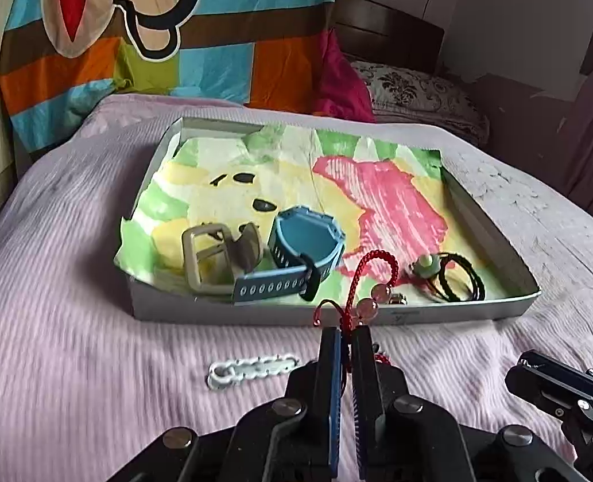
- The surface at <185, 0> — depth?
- 42.2 inches.
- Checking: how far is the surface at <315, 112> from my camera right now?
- 43.2 inches.
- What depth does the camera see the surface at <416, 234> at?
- 13.9 inches.
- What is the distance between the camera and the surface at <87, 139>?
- 17.0 inches.
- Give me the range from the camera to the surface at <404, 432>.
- 2.7 inches.
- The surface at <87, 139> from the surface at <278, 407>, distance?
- 19.8 inches.
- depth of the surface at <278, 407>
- 3.0 inches.
